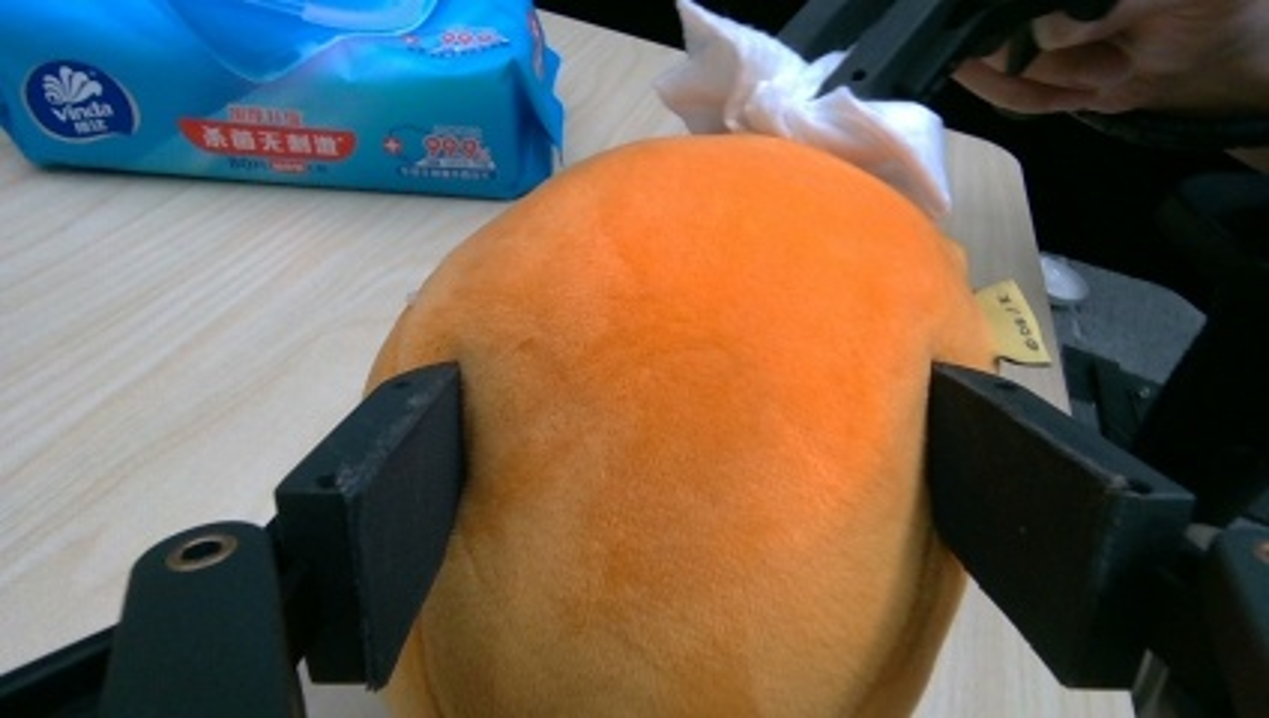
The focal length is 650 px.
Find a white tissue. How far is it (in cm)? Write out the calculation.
Location: (743, 88)
Edge pixels: (687, 63), (944, 154)
Apparent size = √((944 - 687)² + (154 - 63)²) = 273 px
True size ≈ 5.3 cm
Distance = focal length × true size / apparent size = 650 × 5.3 / 273 = 12.6 cm
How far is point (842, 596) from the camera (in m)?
0.077
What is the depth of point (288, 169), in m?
0.257
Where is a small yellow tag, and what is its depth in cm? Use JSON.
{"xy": [1010, 318], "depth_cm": 27.3}
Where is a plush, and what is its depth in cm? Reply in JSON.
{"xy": [698, 312], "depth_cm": 8.5}
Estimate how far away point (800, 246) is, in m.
0.089
